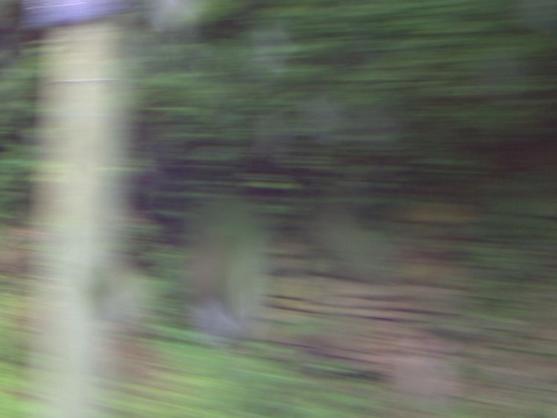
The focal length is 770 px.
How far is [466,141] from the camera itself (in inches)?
220

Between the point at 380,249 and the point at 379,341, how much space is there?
2.34 feet

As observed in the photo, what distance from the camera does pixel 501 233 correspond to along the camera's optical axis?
5.99 m

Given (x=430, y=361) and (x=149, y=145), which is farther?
(x=149, y=145)

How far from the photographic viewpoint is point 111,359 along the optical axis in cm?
506

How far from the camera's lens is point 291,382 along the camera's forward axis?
18.9 ft

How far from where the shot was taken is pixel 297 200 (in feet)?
21.3

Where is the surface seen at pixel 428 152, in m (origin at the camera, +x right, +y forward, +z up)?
(1.01, 5.66, 0.36)

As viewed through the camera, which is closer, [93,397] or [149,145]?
[93,397]

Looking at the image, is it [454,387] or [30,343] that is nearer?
[30,343]

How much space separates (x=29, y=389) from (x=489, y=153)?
3883 millimetres

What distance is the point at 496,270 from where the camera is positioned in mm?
5961

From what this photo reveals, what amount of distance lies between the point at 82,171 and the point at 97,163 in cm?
11

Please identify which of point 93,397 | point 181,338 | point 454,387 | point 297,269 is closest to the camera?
point 93,397

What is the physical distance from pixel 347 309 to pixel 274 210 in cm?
95

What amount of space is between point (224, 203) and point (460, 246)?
7.79 ft

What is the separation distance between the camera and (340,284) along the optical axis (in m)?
6.48

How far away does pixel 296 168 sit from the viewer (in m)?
6.97

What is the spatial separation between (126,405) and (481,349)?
9.65ft

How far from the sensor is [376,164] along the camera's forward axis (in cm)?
677

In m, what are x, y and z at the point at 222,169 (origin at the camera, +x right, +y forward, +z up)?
(-0.46, 6.16, 0.30)

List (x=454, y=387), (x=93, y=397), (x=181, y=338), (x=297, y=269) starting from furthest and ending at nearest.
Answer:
1. (x=297, y=269)
2. (x=454, y=387)
3. (x=181, y=338)
4. (x=93, y=397)

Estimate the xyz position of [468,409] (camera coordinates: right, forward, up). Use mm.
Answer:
(1423, 6038, -1467)
